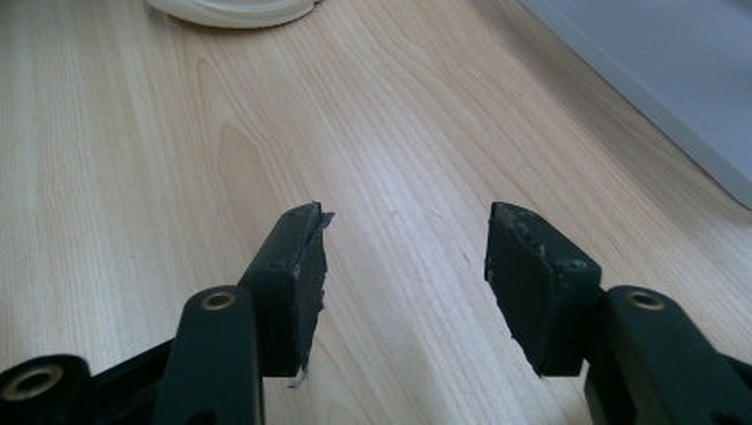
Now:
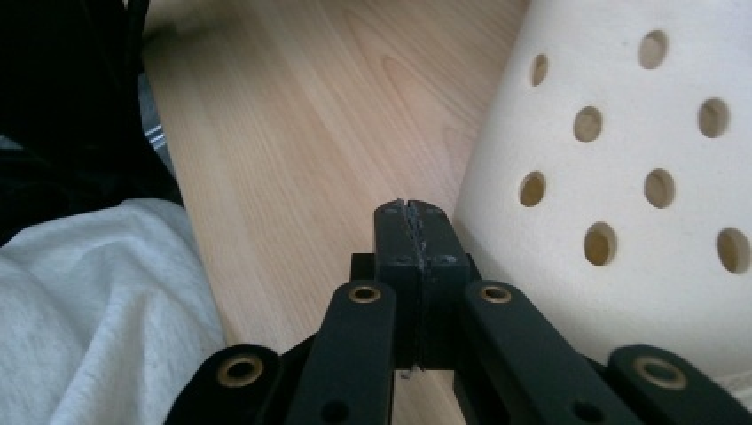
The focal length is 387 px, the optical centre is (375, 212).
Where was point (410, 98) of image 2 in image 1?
[208, 98]
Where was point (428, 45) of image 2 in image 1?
[237, 57]
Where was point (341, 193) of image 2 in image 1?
[127, 166]
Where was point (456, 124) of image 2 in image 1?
[234, 124]
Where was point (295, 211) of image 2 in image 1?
[84, 176]
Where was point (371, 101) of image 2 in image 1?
[177, 96]
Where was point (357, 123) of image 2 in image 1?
[159, 111]
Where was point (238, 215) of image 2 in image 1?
[34, 172]
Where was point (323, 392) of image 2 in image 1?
on the gripper
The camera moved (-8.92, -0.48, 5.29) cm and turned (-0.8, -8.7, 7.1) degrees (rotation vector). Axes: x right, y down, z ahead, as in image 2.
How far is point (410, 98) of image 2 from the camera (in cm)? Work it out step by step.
In image 1: (208, 98)
Lens distortion: small
With the camera's turn undone = (208, 98) rotated by (0.8, 8.7, -7.1) degrees = (261, 115)
Parallax in x = 261 − 410 = -149 px
Pixels from centre = 261 − 375 = -114 px
Depth = (focal length × move right − pixels from centre × move ahead) ÷ parallax = (387 × (-8.92) − (-114) × 5.29) ÷ (-149) = (-3452.04 − (-603.06)) ÷ (-149) = -2848.98 ÷ (-149) = 19.1 cm
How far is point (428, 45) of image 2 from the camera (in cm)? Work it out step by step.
In image 1: (237, 57)
Lens distortion: small
With the camera's turn undone = (237, 57) rotated by (0.8, 8.7, -7.1) degrees = (282, 72)
Parallax in x = 282 − 428 = -146 px
Pixels from centre = 282 − 375 = -93 px
Depth = (focal length × move right − pixels from centre × move ahead) ÷ parallax = (387 × (-8.92) − (-93) × 5.29) ÷ (-146) = (-3452.04 − (-491.97)) ÷ (-146) = -2960.07 ÷ (-146) = 20.3 cm
